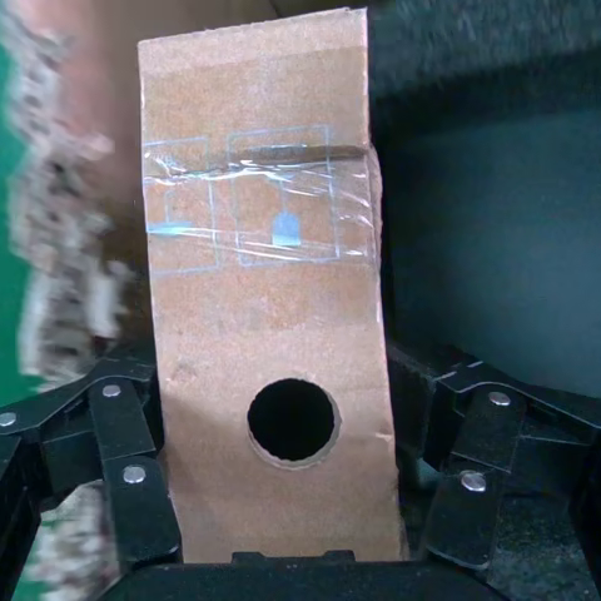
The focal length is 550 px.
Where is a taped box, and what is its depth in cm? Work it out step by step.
Position in the image: (257, 149)
Edge pixels: (152, 299), (378, 284)
Apparent span = √((378 - 152)² + (299 - 284)²) = 226 px
True span ≈ 5.3 cm
Depth = focal length × true span / apparent span = 550 × 5.3 / 226 = 12.9 cm
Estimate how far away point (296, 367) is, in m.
0.127
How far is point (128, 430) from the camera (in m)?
0.108
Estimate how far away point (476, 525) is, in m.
0.082
